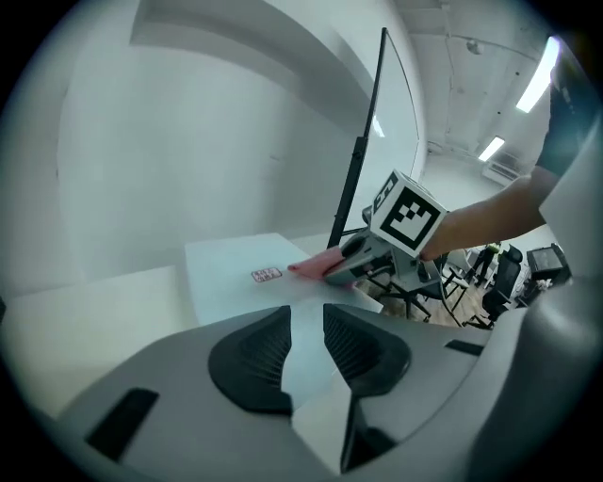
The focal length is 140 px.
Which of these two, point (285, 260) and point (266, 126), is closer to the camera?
point (285, 260)

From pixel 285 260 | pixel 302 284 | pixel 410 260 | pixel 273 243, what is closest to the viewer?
pixel 410 260

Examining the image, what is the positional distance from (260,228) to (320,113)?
619 millimetres

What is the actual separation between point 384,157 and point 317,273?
23.84 inches

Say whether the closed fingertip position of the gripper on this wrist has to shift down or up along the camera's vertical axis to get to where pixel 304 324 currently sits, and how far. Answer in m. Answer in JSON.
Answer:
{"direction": "down", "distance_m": 0.053}

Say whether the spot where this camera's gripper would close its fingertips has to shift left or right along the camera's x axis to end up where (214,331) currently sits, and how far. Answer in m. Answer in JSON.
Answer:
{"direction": "left", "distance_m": 0.057}

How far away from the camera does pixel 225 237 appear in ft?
1.64

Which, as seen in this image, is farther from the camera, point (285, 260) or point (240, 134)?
point (240, 134)

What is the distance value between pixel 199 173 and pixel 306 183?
1.546 ft

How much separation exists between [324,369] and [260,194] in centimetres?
55.9

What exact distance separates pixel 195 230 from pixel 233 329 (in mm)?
475

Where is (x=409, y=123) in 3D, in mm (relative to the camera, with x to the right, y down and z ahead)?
(694, -749, 641)

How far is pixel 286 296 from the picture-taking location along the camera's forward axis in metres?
0.20

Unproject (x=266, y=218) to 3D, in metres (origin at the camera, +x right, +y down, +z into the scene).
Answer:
(-0.158, -0.086, 0.604)

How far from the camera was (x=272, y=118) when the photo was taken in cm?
42.9

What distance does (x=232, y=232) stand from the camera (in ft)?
1.69

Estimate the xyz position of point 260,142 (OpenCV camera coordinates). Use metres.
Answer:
(-0.152, -0.348, 0.448)

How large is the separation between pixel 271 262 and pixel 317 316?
0.460ft

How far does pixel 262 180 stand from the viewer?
519 mm

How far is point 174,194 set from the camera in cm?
32.7

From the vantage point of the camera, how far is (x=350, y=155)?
823 mm

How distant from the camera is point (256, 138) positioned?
0.43 metres

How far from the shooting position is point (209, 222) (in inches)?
17.27

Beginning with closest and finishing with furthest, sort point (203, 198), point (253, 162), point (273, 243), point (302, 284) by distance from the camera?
point (302, 284) → point (273, 243) → point (203, 198) → point (253, 162)

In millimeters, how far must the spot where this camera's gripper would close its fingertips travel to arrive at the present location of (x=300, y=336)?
75

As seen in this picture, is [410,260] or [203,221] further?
[203,221]

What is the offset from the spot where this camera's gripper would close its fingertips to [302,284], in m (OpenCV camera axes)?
(-0.007, 0.023, 0.119)
